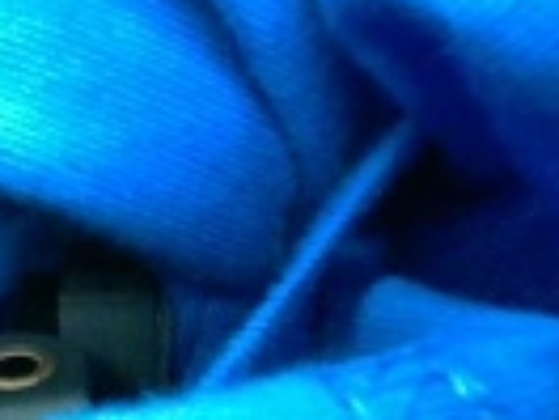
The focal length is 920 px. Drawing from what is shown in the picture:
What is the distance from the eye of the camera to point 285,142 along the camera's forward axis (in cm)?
8.0

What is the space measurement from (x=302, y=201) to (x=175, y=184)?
12mm

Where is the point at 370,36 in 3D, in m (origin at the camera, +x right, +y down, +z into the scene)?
(0.007, -0.013, 0.072)

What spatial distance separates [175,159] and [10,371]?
0.024 metres

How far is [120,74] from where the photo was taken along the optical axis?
7.4 centimetres

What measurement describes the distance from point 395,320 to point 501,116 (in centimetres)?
1.9

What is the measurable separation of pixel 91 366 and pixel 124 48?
0.028m

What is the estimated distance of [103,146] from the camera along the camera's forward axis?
0.074 metres

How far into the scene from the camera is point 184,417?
0.060 m

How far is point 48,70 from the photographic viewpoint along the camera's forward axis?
7.2 cm

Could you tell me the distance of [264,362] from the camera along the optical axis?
3.27 inches

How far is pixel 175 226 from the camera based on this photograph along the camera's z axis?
78 millimetres

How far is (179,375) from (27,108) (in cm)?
3.2

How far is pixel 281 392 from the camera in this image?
63mm

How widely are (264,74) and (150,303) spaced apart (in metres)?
0.026

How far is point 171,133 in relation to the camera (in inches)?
2.96

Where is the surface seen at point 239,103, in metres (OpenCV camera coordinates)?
(-0.004, -0.009, 0.077)

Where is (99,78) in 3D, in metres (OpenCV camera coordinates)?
(-0.015, -0.011, 0.073)
